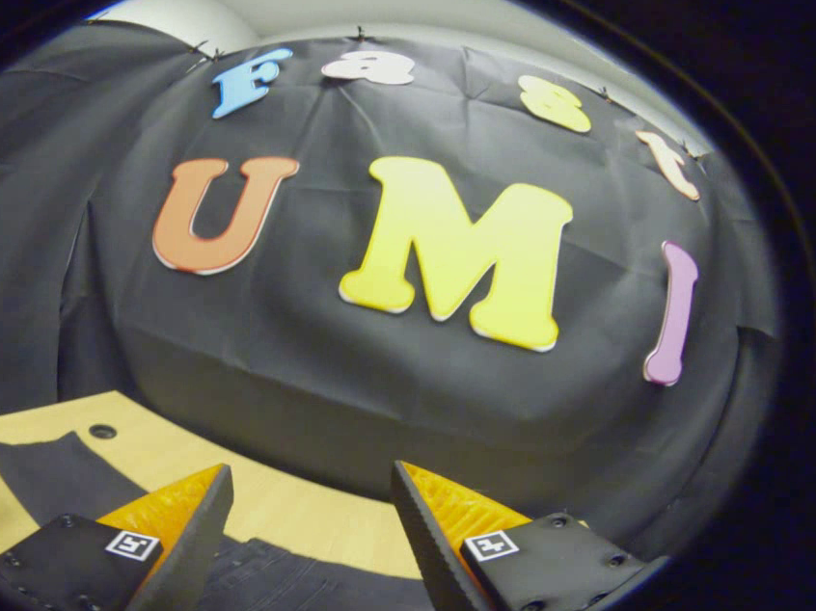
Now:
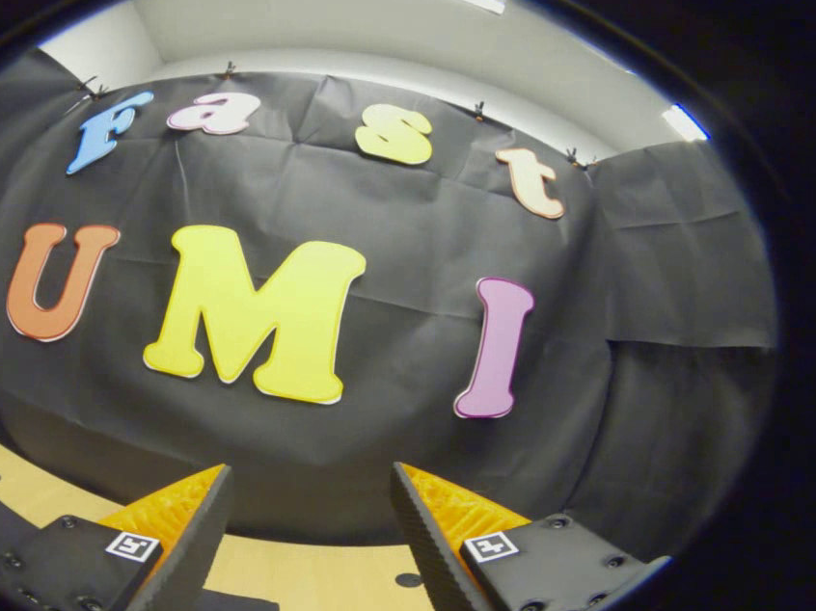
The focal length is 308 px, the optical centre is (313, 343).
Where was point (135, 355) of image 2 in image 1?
[328, 285]
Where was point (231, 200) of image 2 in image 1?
[427, 139]
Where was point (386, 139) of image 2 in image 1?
[548, 106]
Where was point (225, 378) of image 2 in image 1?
[438, 314]
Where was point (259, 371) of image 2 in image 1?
[477, 308]
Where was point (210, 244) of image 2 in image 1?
[415, 175]
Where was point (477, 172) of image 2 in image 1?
[629, 148]
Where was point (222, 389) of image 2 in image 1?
[431, 328]
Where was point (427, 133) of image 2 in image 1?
[579, 106]
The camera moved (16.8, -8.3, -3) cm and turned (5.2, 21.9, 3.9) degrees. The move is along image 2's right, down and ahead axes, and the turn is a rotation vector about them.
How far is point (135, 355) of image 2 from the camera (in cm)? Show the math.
Same point in image 1: (328, 285)
Lens distortion: too large to triangulate
Depth ≈ 52.3 cm
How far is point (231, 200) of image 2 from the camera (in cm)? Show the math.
Same point in image 1: (427, 139)
Lens distortion: too large to triangulate
Depth ≈ 55.9 cm
